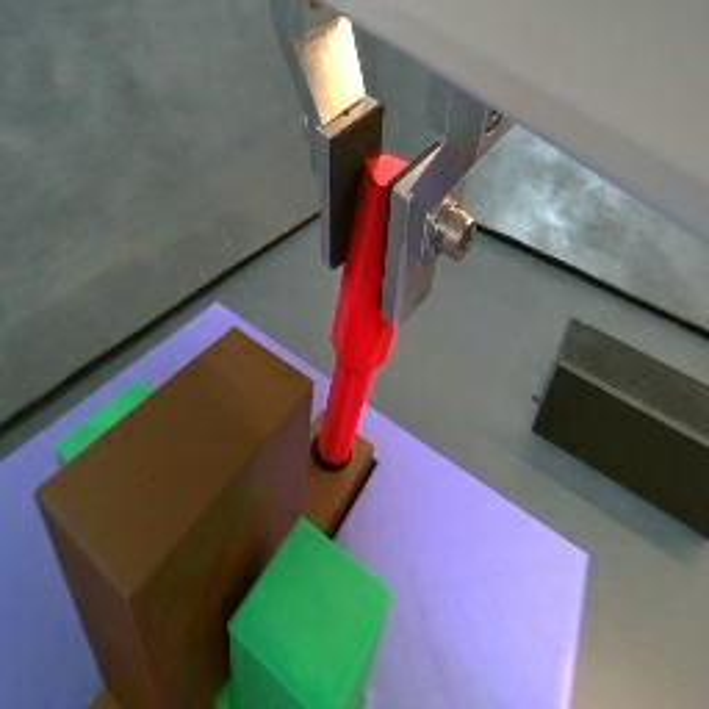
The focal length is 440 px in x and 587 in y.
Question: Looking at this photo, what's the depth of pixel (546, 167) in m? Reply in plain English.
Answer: I'd say 0.512 metres.

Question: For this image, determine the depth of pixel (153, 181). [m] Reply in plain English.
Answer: I'd say 0.350 metres.

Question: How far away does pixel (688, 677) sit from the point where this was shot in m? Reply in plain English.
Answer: Looks like 0.224 metres.

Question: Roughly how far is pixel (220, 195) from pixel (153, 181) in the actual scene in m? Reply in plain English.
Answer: I get 0.061 metres.

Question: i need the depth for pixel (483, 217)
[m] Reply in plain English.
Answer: The camera is 0.528 metres from pixel (483, 217).

